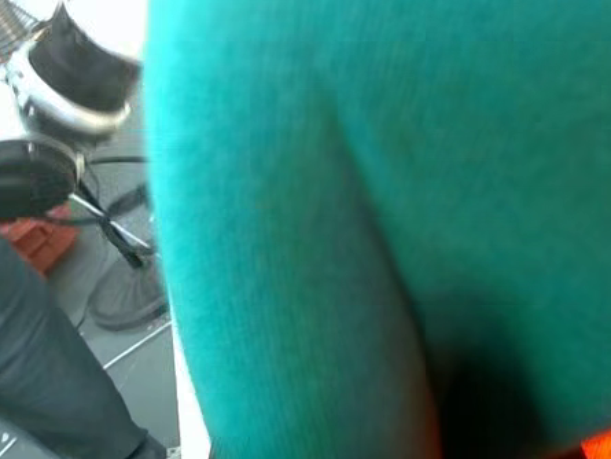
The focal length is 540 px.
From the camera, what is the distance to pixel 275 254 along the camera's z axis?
0.176 ft

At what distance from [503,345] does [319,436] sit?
0.89 inches

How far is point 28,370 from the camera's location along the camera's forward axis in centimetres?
73.4

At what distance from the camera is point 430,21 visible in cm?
5.3

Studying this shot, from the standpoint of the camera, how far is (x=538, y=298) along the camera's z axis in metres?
0.058

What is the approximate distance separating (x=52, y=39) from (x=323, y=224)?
295 millimetres

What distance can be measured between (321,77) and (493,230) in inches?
0.93

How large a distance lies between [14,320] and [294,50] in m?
0.758

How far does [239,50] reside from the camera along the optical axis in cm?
5.7

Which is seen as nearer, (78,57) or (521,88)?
(521,88)

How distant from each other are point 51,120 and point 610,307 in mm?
314

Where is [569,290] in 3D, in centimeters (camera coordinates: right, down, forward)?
(2.8, 0.7, 5.7)

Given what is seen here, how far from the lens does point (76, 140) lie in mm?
319

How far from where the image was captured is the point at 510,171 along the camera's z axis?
0.173 feet

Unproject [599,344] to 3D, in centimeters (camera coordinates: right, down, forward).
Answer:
(3.2, 1.3, 5.9)

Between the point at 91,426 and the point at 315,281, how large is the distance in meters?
0.884

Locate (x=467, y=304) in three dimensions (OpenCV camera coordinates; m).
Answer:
(0.018, 0.008, 0.059)

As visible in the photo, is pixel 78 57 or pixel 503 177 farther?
pixel 78 57

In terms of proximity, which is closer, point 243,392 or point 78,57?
point 243,392

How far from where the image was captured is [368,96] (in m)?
0.052

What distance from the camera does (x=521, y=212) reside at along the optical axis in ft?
0.178
